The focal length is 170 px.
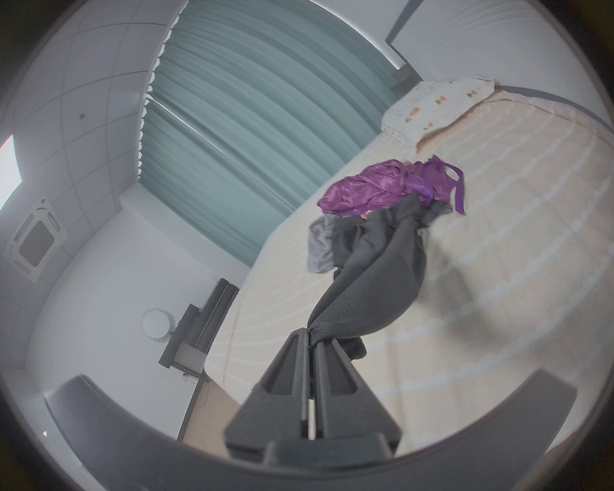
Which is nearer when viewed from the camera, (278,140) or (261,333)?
(261,333)

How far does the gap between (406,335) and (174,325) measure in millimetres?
3082

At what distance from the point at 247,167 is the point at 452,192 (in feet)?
6.01

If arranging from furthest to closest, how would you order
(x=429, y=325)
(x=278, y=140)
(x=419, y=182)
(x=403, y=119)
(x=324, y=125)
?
1. (x=278, y=140)
2. (x=324, y=125)
3. (x=403, y=119)
4. (x=419, y=182)
5. (x=429, y=325)

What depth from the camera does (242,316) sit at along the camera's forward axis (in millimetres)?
871

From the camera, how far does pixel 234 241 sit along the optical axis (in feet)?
8.48

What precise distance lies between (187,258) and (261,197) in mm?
1720

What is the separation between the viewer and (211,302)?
234.3 centimetres

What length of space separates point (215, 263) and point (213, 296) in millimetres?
547

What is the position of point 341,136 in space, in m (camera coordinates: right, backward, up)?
(0.309, -1.281, 0.964)

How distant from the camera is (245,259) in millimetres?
2863

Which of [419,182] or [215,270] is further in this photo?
[215,270]

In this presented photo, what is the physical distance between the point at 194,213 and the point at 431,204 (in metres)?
2.92

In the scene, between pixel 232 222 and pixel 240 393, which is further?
pixel 232 222

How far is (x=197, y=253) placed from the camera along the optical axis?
2471mm

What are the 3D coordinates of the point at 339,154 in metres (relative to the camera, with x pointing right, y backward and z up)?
(0.306, -1.396, 0.838)

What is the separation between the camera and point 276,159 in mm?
1536

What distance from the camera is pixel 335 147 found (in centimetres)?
136.1

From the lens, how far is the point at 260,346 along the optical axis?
1.740 ft

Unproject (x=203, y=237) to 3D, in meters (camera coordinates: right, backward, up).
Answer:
(-1.817, -2.636, 0.151)

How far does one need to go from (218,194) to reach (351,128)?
175.0cm

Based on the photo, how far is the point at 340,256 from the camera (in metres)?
0.42

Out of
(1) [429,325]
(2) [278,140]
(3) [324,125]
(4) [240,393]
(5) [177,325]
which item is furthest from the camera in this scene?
(5) [177,325]
